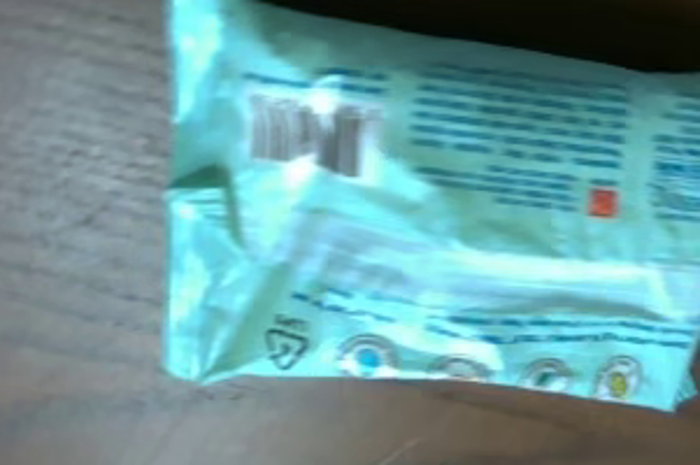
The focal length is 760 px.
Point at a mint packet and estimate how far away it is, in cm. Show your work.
Position in the image: (452, 201)
Edge pixels: (439, 378), (490, 44)
Span in pixels = √((490 - 439)² + (378 - 44)²) = 338 px
Actual span ≈ 6.7 cm
Depth = focal length × actual span / span in pixels = 760 × 6.7 / 338 = 15.1 cm
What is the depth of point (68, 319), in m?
0.182
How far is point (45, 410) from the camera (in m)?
0.195
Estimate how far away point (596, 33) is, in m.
0.158
